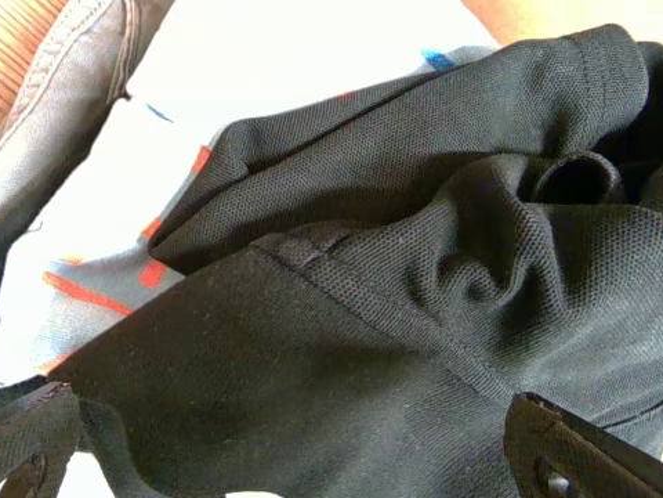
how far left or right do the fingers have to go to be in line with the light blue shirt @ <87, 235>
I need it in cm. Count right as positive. -5.9
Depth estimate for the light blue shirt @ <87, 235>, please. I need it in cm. 12.9
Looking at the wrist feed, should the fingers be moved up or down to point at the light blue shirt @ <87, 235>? up
